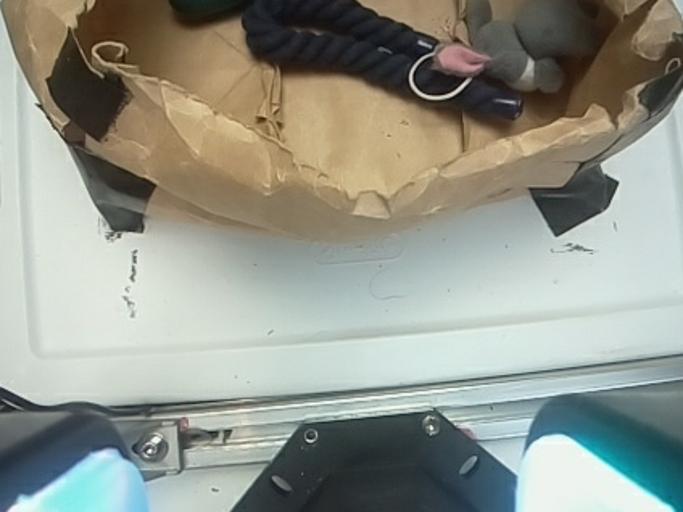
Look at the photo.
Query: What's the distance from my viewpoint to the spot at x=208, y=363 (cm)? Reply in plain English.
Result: From the lens, the spot at x=208, y=363 is about 27.5 centimeters away.
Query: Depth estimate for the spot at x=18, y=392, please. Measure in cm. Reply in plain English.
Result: The picture puts the spot at x=18, y=392 at a depth of 27.1 centimeters.
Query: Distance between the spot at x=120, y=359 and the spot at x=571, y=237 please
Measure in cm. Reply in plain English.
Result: Between the spot at x=120, y=359 and the spot at x=571, y=237, the distance is 24.8 centimeters.
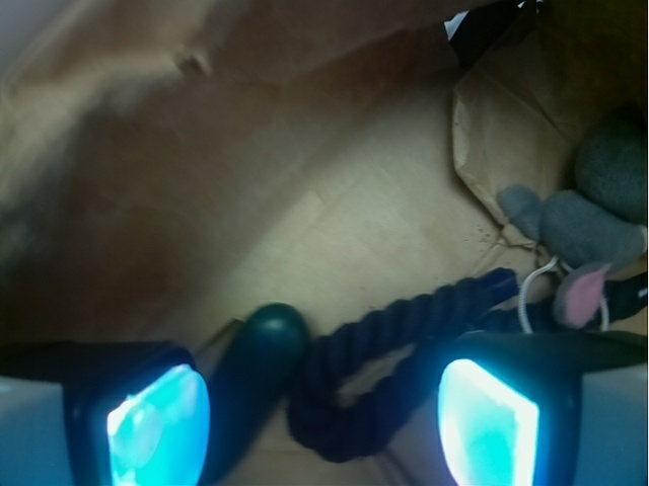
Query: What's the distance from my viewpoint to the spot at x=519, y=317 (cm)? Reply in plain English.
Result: From the lens, the spot at x=519, y=317 is about 12.3 centimeters away.
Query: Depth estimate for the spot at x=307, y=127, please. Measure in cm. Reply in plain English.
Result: The picture puts the spot at x=307, y=127 at a depth of 14.3 centimeters.
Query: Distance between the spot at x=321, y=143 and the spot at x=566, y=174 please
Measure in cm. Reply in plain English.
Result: Between the spot at x=321, y=143 and the spot at x=566, y=174, the distance is 10.9 centimeters.
